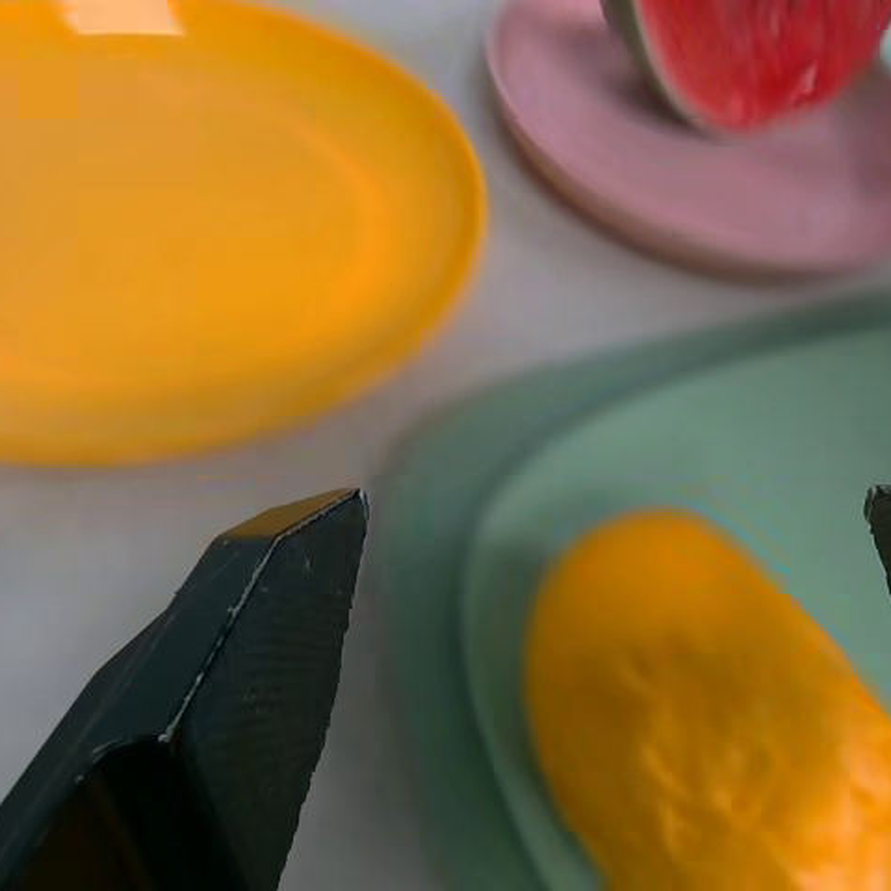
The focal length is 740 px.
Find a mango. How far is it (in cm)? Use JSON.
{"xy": [748, 723], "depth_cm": 11.3}
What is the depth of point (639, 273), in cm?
24.5
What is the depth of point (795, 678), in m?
0.12
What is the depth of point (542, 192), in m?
0.26
